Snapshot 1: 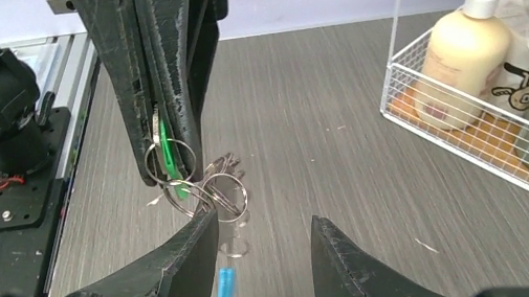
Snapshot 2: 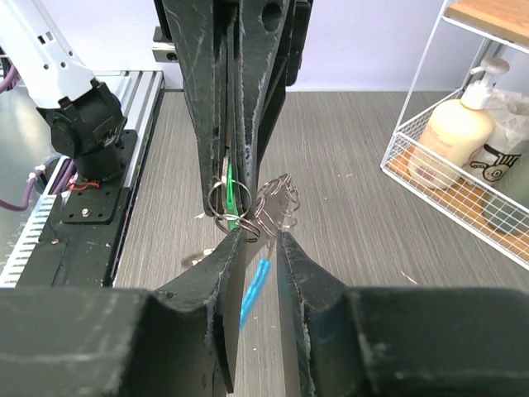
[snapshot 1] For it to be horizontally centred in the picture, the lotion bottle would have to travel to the left.
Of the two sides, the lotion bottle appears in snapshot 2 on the right.
